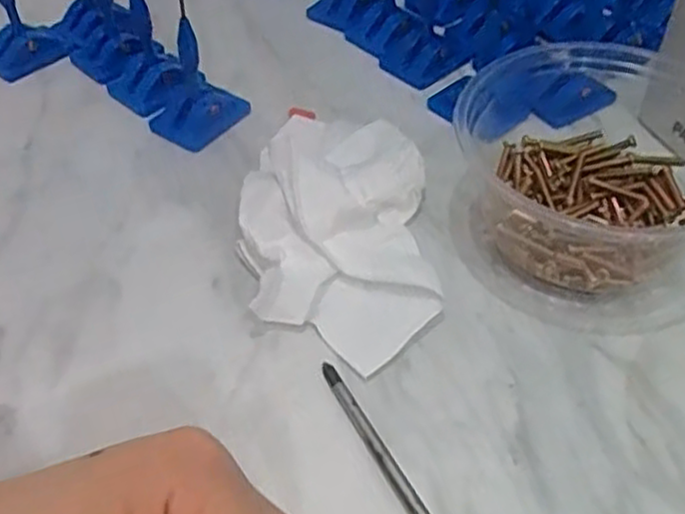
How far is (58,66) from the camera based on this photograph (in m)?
0.41

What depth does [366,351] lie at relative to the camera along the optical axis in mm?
280

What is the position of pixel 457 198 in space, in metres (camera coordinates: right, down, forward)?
(0.054, -0.028, 0.340)

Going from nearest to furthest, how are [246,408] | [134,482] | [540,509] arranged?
[134,482]
[540,509]
[246,408]

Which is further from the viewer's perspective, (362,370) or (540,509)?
(362,370)

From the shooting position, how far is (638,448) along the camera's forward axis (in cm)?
25.9

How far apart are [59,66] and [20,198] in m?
0.11

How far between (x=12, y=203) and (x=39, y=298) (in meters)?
0.06

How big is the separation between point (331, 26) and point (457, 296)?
21.0 centimetres

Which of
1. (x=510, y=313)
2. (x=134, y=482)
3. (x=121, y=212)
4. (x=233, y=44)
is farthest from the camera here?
(x=233, y=44)

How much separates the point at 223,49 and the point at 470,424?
10.53 inches

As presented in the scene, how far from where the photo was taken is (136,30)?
0.39 metres

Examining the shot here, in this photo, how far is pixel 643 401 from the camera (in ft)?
0.89

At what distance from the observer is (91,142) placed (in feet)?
1.21

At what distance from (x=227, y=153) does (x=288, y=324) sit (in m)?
0.12

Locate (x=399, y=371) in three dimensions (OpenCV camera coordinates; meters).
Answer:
(0.022, 0.043, 0.278)

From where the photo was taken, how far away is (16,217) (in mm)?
334

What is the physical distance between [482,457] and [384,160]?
0.452 feet

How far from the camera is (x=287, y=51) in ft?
1.40

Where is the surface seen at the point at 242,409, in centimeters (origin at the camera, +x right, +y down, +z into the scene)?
(-3.7, 5.6, 27.0)

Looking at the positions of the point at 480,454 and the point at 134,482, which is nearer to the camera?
the point at 134,482

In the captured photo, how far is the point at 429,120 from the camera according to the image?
0.38 meters
